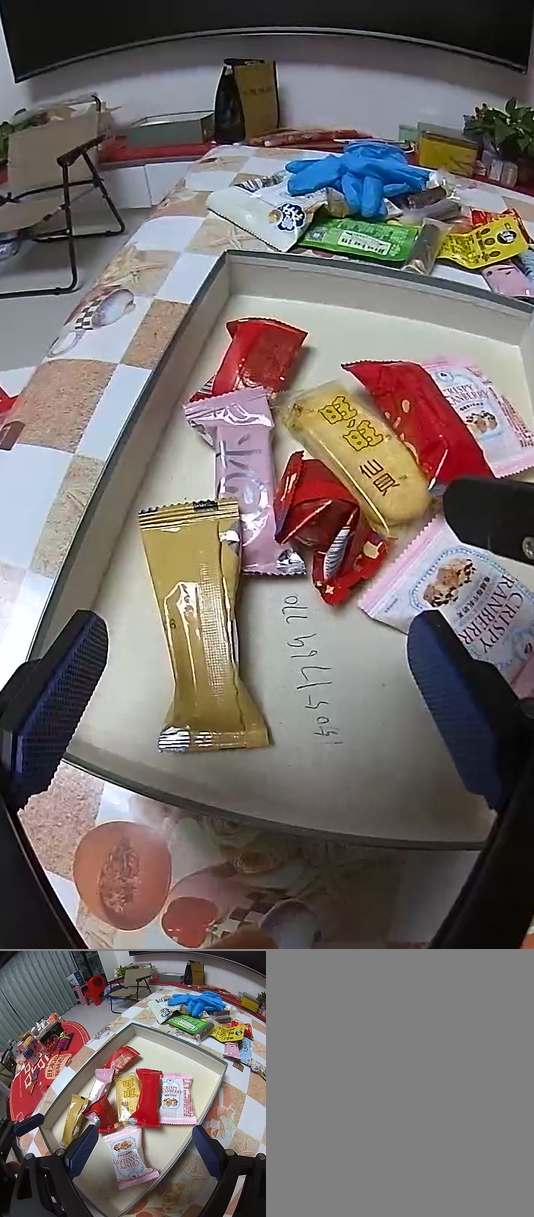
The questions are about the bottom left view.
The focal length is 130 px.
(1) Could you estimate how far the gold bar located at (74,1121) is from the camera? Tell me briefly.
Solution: 0.177 m from the camera.
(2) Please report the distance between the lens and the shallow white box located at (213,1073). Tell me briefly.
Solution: Roughly 0.184 m from the viewpoint.
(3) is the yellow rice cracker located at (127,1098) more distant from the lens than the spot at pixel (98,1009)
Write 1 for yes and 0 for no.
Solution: 0
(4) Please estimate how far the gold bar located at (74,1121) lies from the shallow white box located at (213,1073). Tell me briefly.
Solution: About 0.242 m.
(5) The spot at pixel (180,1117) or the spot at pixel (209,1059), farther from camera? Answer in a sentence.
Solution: The spot at pixel (209,1059) lies farther out.
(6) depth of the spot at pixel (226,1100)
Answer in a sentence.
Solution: I'd estimate 0.158 m.
